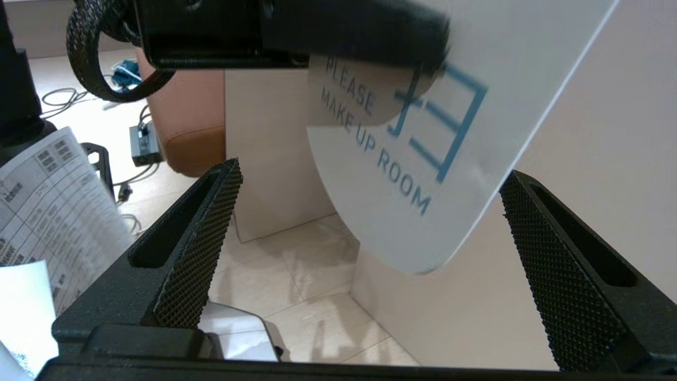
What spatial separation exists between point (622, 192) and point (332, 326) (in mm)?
737

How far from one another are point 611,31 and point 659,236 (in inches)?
8.06

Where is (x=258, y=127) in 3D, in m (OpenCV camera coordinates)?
(-0.198, -0.156, 0.846)

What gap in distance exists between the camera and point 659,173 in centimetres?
30.9

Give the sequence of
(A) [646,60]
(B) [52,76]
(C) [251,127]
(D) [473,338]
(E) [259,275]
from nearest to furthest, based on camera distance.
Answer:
(A) [646,60]
(D) [473,338]
(C) [251,127]
(E) [259,275]
(B) [52,76]

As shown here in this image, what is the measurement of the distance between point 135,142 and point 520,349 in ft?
4.61

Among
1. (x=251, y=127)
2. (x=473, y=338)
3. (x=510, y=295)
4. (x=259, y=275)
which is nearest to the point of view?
(x=510, y=295)

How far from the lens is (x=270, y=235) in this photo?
3.690 feet

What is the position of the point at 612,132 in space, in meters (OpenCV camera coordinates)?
(0.263, -0.055, 0.322)

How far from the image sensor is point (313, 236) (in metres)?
1.12

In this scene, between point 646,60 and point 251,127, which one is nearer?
point 646,60

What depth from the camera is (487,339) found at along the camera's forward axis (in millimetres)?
602

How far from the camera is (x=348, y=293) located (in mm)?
974

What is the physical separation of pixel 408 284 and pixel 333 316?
29.9cm

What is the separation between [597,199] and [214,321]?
66.4 cm

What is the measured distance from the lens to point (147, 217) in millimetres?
1158

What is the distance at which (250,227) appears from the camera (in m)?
1.07

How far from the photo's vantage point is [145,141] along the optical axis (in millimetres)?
1329

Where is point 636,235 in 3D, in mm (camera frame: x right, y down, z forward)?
(307, 47, 347)

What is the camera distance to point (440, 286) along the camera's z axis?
63.8 centimetres

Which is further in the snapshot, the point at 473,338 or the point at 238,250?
the point at 238,250
